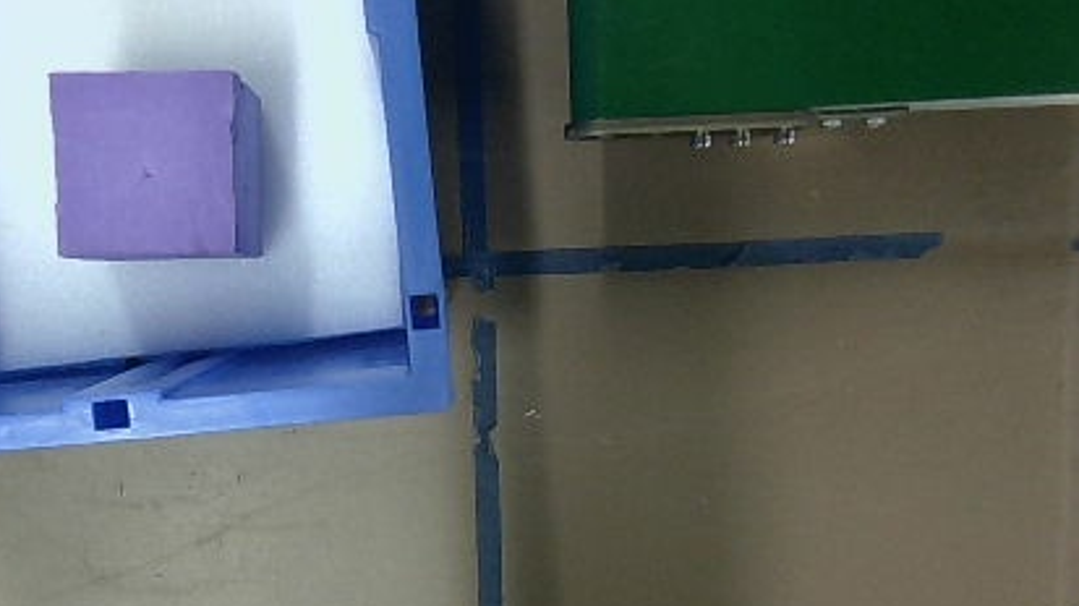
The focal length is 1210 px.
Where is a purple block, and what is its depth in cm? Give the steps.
Location: (155, 150)
Opposite edges: (154, 75), (158, 257)
Apparent size = √((158 − 154)² + (257 − 75)²) = 182 px
True size ≈ 5.8 cm
Depth = focal length × true size / apparent size = 1210 × 5.8 / 182 = 38.6 cm
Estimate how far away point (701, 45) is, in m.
0.394
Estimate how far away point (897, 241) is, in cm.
47.4
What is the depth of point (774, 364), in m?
0.482
